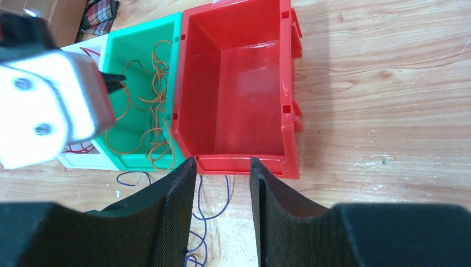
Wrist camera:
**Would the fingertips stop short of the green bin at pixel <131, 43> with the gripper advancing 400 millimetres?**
nope

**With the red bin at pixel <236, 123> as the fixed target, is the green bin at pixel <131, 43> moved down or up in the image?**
down

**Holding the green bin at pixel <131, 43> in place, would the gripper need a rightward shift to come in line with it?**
nope

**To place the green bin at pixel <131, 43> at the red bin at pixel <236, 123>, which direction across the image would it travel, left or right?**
right

